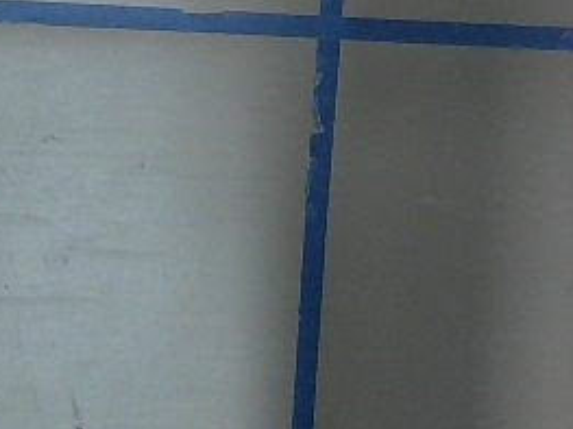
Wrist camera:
The range from the camera to the spot at (541, 177) is 456 millimetres.
The image puts the spot at (103, 334) at a depth of 465 millimetres.
The depth of the spot at (404, 64) is 442 millimetres.
The 3D distance between the spot at (166, 310) and the spot at (371, 255) comes to 97 millimetres.
The estimated depth of the spot at (371, 255) from the camera is 462 millimetres.
